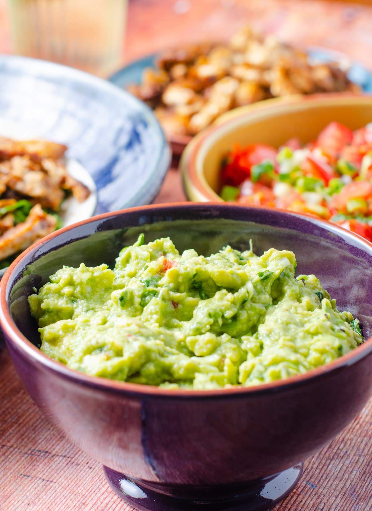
How long is the mashed avocado please (cm)? Answer: My estimate is 11.0 cm.
Looking at this photo, what's the depth of the mashed avocado (cm)? Answer: 30.6 cm, roughly.
